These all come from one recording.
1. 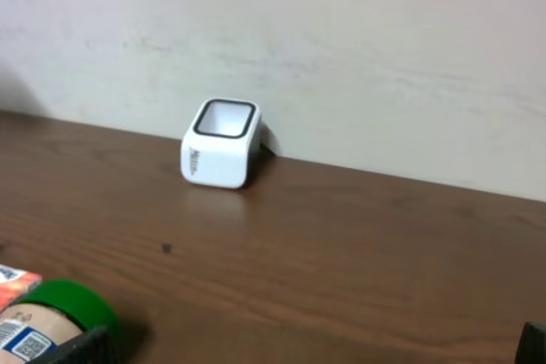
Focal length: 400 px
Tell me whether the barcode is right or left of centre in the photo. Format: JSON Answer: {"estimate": "left"}
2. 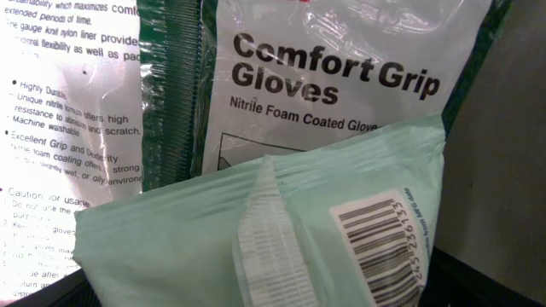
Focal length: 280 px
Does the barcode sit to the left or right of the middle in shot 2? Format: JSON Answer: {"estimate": "right"}
